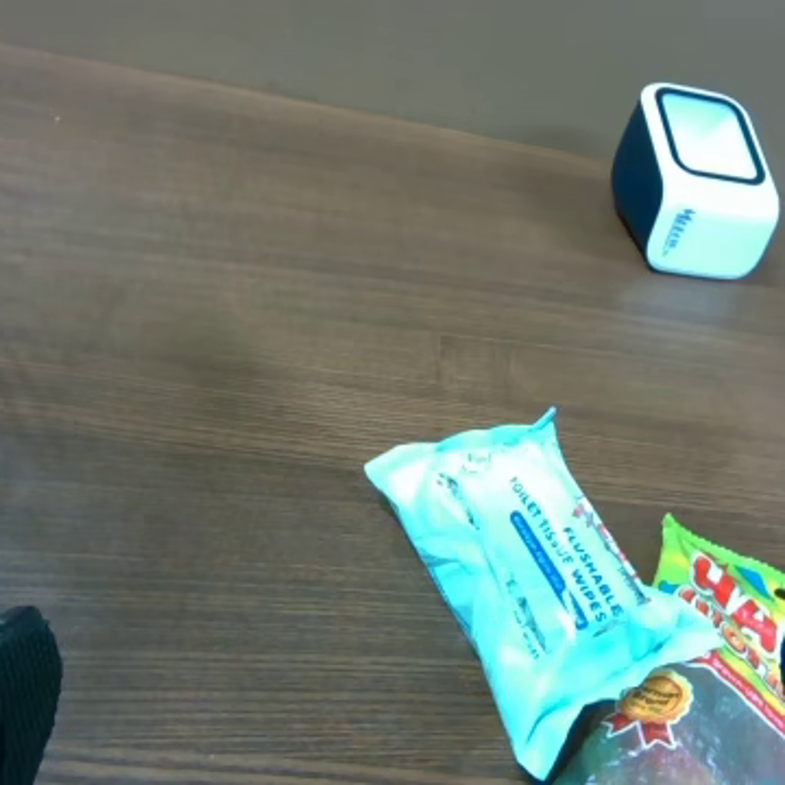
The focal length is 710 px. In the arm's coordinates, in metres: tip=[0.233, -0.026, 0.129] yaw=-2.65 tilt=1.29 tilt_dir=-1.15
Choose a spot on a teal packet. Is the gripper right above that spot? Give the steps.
Teal packet: pixel (570, 629)
Spot straight below the gripper: below the picture
Error right in the picture ≈ 0.070 m
Error up in the picture ≈ 0.065 m
Picture right, in the arm's axes = (cos(yaw), sin(yaw)) = (cos(-2.65), sin(-2.65)) = (-0.882, -0.472)
Picture up, in the arm's axes = (-sin(yaw), cos(yaw)) = (0.472, -0.882)
Move = error right × picture right + error up × picture up = 0.070 × (-0.882, -0.472) + 0.065 × (0.472, -0.882) = (-0.031, -0.090) m
Goal = tip + move = (0.233, -0.026) + (-0.031, -0.090) = (0.202, -0.116) m
Length of the move = √((-0.031)² + (-0.090)²) = 0.095 m
Lined up (within 0.02 m)? 0.095 ≥ 0.02, so no
